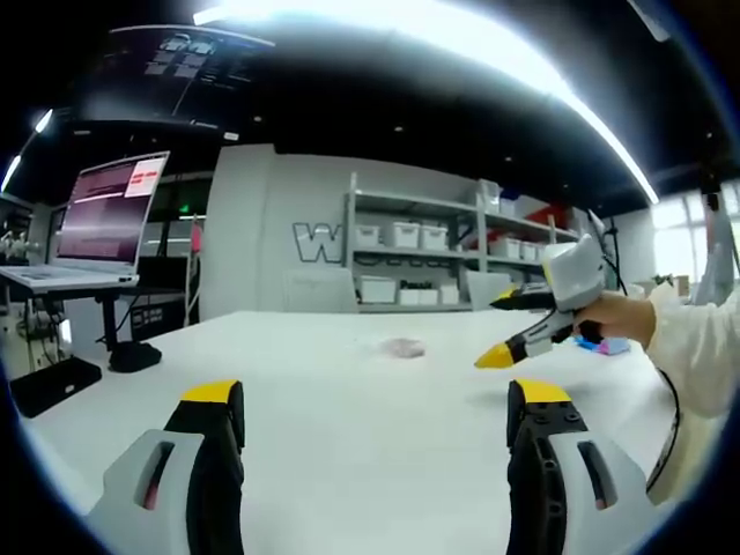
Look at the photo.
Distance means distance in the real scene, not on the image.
Between the spot at <239, 341> and the spot at <494, 293>, the distance is 1.5m.
Out of the spot at <516, 416> and the spot at <399, 268>, closest to the camera is the spot at <516, 416>.
From the look of it, the spot at <379, 163> is 3.3m from the camera.
